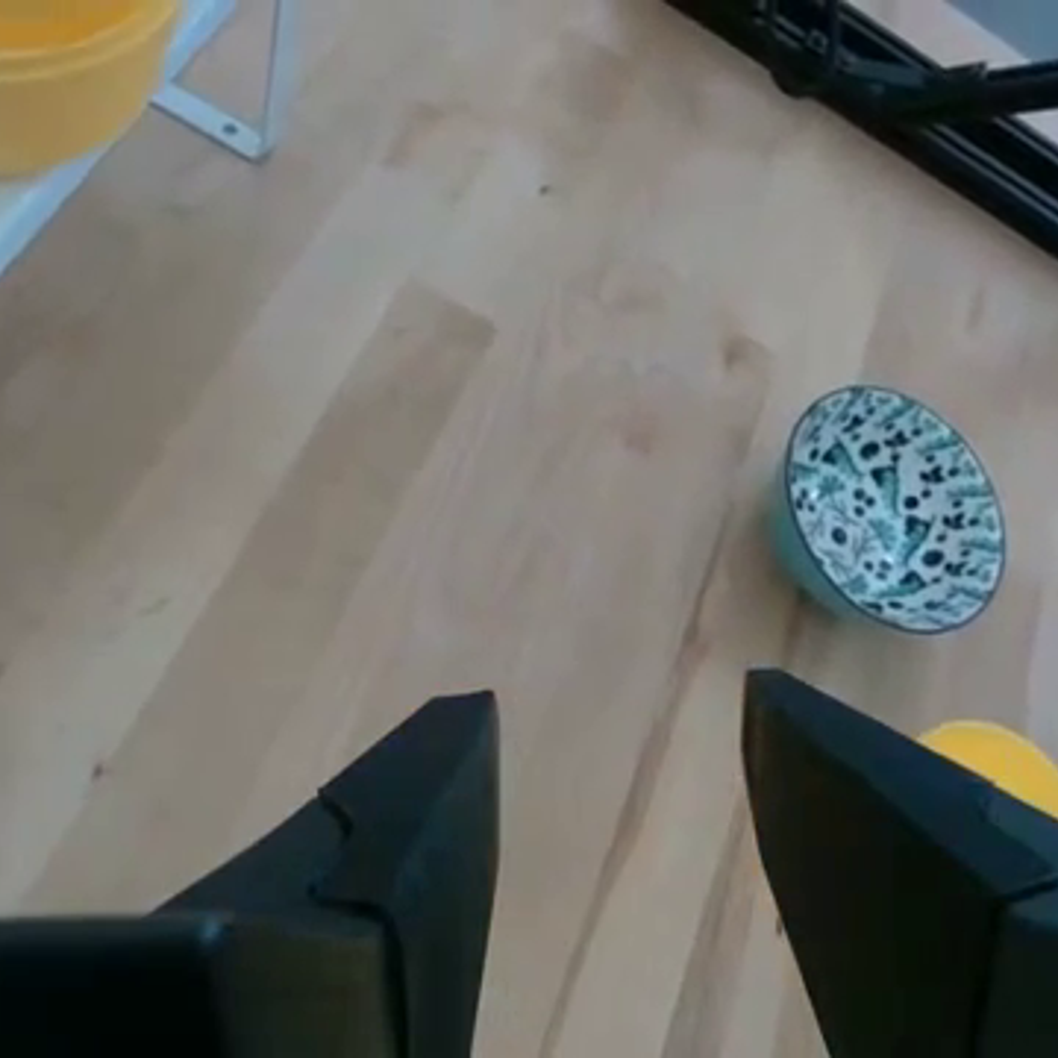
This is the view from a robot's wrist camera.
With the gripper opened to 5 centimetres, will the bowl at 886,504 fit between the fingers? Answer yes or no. no
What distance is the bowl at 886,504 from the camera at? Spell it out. forty-eight centimetres
